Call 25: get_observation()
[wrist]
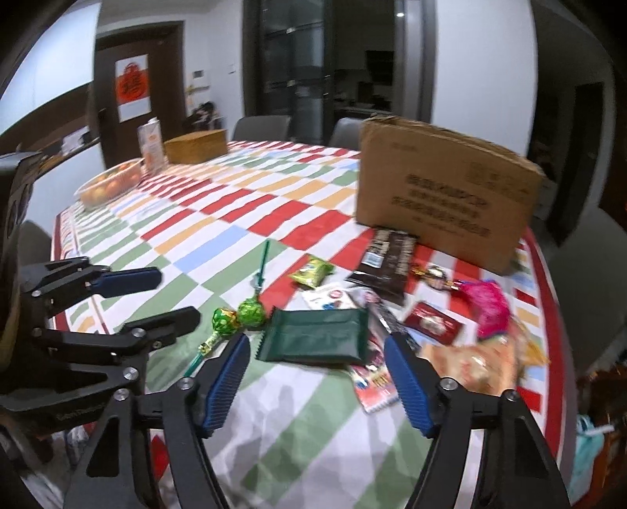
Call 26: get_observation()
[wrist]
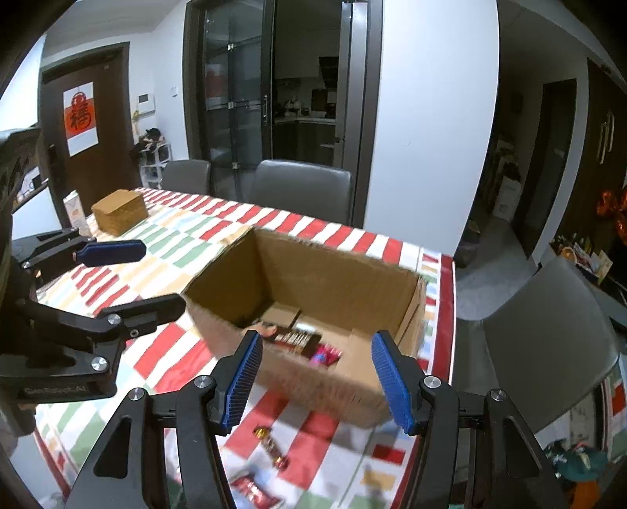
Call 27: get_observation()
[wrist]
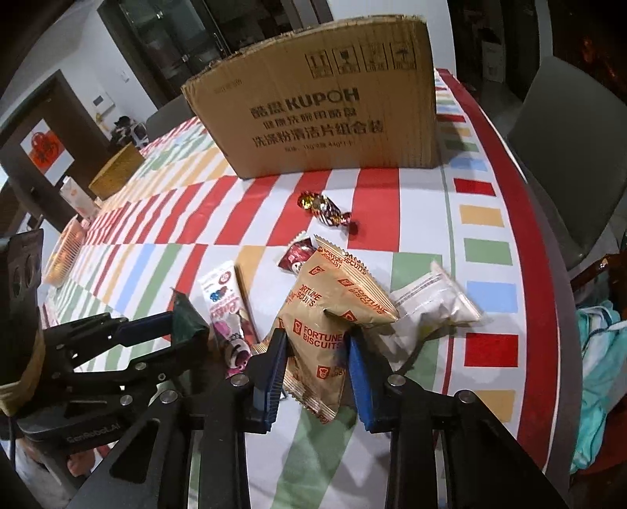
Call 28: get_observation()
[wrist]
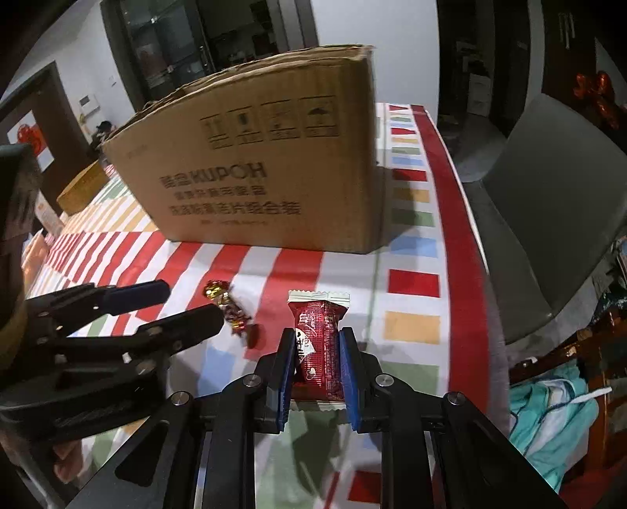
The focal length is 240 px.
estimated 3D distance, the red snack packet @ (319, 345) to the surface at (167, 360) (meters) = 0.068
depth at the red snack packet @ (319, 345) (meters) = 0.107
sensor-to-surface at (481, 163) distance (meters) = 1.468
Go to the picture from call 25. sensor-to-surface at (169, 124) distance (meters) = 1.732
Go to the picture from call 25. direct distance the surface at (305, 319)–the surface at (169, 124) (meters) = 2.566
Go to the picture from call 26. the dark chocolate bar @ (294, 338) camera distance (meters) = 0.310
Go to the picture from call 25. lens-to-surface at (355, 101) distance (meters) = 3.186
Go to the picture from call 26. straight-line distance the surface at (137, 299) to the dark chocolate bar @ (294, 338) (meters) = 0.356
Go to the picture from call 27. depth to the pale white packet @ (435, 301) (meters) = 0.114
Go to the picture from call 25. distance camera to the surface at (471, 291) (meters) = 0.211
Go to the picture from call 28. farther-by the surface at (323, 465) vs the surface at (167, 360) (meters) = 0.030
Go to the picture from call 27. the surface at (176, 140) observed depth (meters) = 0.571
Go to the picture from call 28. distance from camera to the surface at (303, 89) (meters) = 0.091
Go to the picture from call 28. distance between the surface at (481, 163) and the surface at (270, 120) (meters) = 2.053
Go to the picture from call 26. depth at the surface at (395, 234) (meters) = 1.397
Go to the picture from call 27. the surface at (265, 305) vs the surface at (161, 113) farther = surface at (161, 113)
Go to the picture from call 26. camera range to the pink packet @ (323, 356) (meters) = 0.309
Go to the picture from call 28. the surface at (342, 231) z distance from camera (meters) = 0.176
